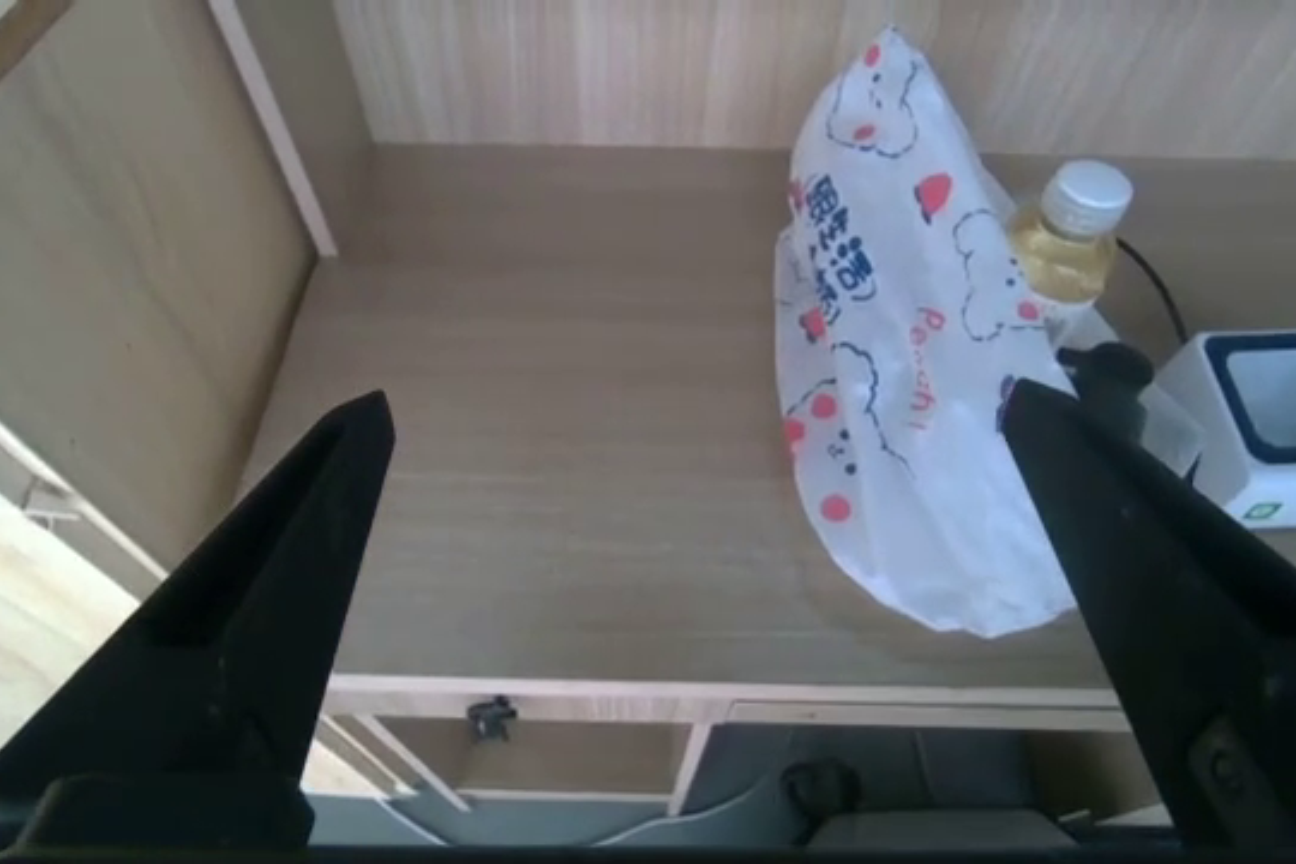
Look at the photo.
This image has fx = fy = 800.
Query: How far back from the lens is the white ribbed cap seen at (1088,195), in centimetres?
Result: approx. 40.1 centimetres
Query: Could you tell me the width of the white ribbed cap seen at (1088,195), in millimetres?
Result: approx. 39 millimetres
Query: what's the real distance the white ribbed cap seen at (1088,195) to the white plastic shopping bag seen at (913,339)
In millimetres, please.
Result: approx. 109 millimetres
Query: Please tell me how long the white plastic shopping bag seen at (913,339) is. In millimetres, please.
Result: approx. 356 millimetres
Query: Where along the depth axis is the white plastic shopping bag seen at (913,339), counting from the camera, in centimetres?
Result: approx. 43.0 centimetres
